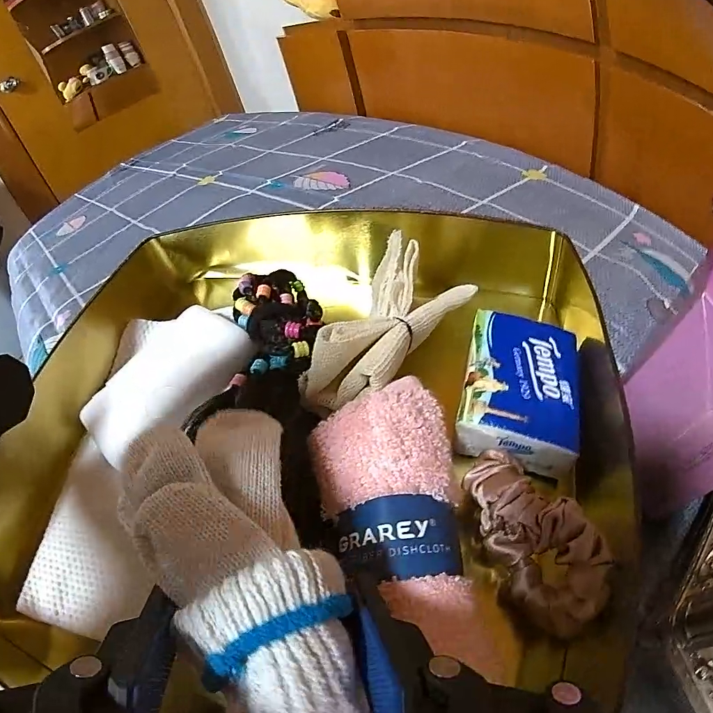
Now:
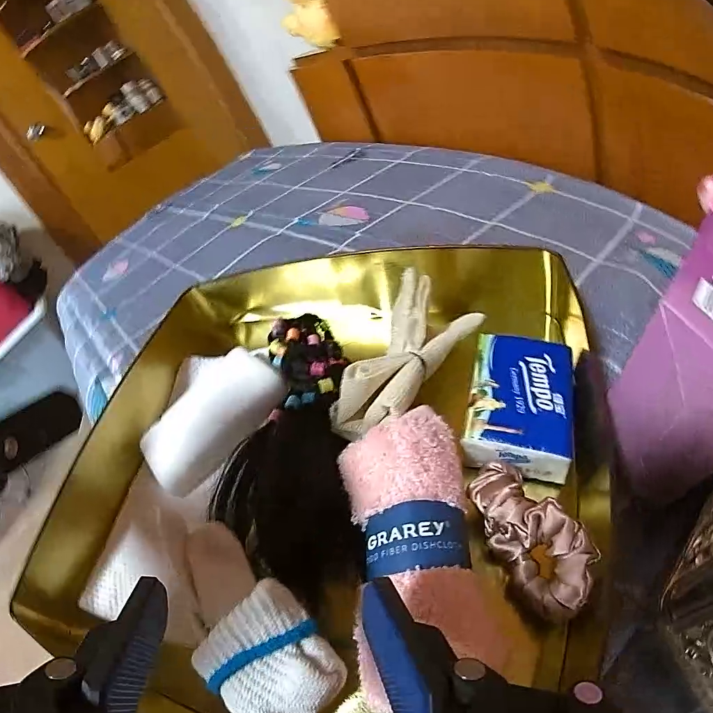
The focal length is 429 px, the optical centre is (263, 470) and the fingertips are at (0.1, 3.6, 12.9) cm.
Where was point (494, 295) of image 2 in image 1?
[487, 272]
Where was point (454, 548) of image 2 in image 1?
[440, 552]
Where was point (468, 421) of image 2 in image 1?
[466, 402]
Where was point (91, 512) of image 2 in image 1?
[19, 490]
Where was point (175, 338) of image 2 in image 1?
[126, 292]
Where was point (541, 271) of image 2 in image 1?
[545, 252]
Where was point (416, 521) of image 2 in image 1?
[393, 520]
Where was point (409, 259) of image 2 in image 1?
[396, 223]
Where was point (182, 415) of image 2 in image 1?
[129, 378]
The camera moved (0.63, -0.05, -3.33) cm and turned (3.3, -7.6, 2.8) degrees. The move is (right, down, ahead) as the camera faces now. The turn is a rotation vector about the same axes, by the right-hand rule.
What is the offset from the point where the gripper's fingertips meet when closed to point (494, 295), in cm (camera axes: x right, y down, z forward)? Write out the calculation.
Same point in image 1: (487, 272)
Lens distortion: large, but it has little effect on this depth
Without the rotation = (487, 272) rotated by (-3.3, 7.6, -2.8) degrees = (548, 274)
Disparity in x = 548 - 494 = 54 px
Pixels from centre = 548 - 263 = 285 px
Depth = (focal length * move right - pixels from centre * move ahead) / disparity = (429 * 0.63 - 285 * (-3.33)) / 54 = (270.27 - (-949.05)) / 54 = 1219.32 / 54 = 22.6 cm
Right of the camera ≈ 14.6 cm
Down from the camera ≈ -11.0 cm
From the fingertips = (right, down, depth) - fingertips = (14.6, -11.0, 22.6) - (0.1, 3.6, 12.9) = (14.5, -14.6, 9.7) cm
Between the fingers? no
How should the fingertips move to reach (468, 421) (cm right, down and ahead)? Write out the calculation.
Same point in image 1: (466, 402)
Lens distortion: large, but it has little effect on this depth
Without the rotation = (466, 402) rotated by (-3.3, 7.6, -2.8) degrees = (535, 411)
Disparity in x = 535 - 468 = 67 px
Pixels from centre = 535 - 263 = 272 px
Depth = (focal length * move right - pixels from centre * move ahead) / disparity = (429 * 0.63 - 272 * (-3.33)) / 67 = (270.27 - (-905.76)) / 67 = 1176.03 / 67 = 17.6 cm
Right of the camera ≈ 9.2 cm
Down from the camera ≈ -2.2 cm
From the fingertips = (right, down, depth) - fingertips = (9.2, -2.2, 17.6) - (0.1, 3.6, 12.9) = (9.1, -5.8, 4.7) cm
Between the fingers? no
